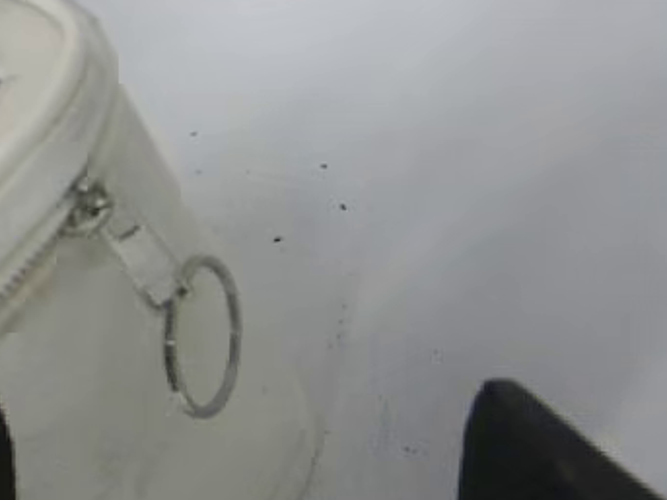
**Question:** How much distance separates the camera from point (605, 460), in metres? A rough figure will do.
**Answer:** 0.10 metres

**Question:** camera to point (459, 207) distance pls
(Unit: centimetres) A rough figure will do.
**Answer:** 27 centimetres

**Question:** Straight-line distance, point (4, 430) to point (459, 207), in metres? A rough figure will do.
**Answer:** 0.18 metres

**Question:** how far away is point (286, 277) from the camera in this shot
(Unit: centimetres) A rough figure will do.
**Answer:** 28 centimetres

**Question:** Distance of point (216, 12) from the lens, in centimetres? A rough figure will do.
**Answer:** 35 centimetres

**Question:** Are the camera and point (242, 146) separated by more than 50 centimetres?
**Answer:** no

